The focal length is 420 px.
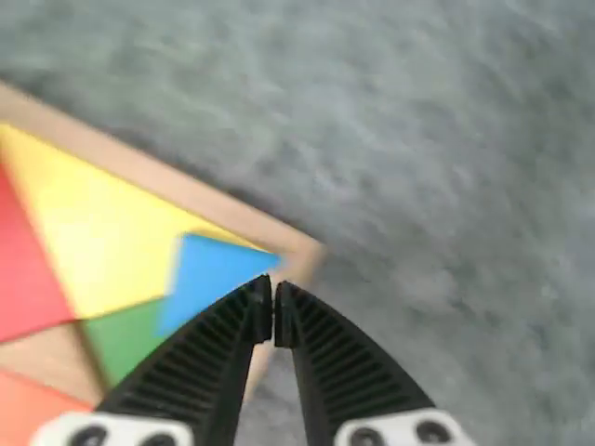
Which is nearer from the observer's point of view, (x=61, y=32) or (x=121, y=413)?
(x=121, y=413)

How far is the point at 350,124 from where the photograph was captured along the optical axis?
15.1 cm

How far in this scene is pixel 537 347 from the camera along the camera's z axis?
168 millimetres

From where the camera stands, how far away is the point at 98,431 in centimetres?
7.3

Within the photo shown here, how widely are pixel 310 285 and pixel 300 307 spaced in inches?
1.74

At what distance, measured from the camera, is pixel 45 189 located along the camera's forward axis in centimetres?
13.6

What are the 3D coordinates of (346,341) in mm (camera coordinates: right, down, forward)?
(13, 29, 100)

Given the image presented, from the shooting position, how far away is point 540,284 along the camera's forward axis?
16.4 centimetres

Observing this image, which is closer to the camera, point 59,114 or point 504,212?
point 59,114

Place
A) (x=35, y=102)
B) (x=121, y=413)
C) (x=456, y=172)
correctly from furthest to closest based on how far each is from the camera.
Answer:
(x=456, y=172) → (x=35, y=102) → (x=121, y=413)

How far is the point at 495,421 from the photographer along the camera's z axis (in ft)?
0.56

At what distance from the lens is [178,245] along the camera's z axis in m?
0.14

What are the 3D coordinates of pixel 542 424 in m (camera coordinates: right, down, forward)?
(0.102, 0.085, 0.173)

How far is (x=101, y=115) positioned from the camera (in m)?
0.15

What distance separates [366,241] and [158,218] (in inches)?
2.95

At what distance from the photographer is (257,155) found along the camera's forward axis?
15.0 centimetres

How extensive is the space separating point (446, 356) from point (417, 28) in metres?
0.12

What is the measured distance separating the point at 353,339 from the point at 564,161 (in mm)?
115

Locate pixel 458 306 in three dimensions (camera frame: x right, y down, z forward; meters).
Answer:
(0.064, 0.034, 0.164)

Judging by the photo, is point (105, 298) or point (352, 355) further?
point (105, 298)

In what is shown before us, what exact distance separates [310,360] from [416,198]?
8.4 centimetres

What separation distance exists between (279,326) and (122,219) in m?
0.06

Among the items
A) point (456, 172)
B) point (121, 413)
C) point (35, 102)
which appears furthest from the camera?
point (456, 172)
